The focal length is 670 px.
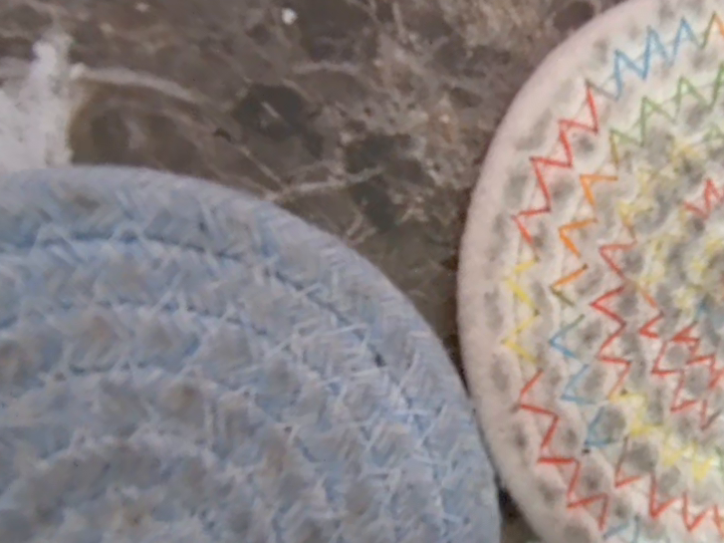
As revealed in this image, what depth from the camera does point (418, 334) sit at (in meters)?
0.10

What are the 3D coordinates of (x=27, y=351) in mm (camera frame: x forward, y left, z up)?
(94, 39, -10)

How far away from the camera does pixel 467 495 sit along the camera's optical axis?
4.02 inches

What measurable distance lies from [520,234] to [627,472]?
0.139 feet

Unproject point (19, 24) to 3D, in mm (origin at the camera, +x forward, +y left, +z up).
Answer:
(101, 42, 29)

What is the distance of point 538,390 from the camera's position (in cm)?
10.4

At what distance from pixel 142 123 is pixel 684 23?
8.7 cm

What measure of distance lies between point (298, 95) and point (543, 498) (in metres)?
0.07

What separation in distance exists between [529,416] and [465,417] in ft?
0.03

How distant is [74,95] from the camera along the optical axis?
0.333ft

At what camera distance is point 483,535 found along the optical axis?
0.10m

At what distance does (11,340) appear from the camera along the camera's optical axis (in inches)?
3.70

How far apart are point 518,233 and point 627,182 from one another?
0.072ft

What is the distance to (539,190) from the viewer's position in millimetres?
105

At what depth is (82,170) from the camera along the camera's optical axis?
0.10 m

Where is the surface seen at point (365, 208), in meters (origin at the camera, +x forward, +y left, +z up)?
(0.107, -0.002, 0.009)

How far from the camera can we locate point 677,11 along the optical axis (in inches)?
4.27
